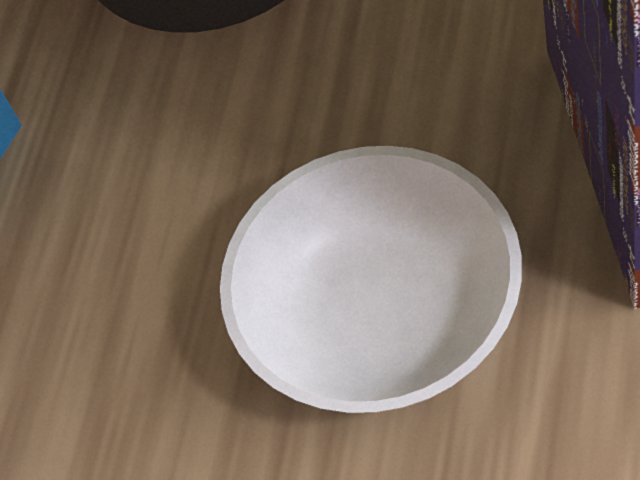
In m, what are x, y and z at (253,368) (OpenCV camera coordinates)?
(-0.017, 0.033, 0.394)

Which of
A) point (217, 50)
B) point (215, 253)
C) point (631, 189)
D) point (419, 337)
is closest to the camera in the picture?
point (631, 189)

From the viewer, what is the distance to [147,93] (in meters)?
0.475

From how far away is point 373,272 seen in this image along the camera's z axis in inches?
16.69

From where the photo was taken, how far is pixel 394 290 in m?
0.420

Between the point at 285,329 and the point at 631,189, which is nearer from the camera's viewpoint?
the point at 631,189

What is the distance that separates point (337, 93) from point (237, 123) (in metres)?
0.031

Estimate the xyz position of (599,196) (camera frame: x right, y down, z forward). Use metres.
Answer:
(0.077, -0.012, 0.421)

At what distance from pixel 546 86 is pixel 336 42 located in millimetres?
67

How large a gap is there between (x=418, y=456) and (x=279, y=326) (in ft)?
0.171

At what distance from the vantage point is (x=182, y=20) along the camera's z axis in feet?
1.574

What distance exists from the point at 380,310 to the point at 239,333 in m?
0.042

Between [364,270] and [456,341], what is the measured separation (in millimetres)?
35

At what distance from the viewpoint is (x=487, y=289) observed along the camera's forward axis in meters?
0.407

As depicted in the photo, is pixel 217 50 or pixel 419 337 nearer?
pixel 419 337

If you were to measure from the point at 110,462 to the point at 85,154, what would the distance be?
10.3 cm

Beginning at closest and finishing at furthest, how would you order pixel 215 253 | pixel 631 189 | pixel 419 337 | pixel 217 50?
pixel 631 189
pixel 419 337
pixel 215 253
pixel 217 50

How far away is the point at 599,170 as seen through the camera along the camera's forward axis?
408 mm

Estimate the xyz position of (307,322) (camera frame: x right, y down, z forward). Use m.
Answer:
(-0.003, 0.023, 0.420)

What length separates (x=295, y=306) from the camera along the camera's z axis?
1.384 feet

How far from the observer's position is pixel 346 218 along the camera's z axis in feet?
1.410

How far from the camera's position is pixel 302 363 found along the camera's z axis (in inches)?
16.13
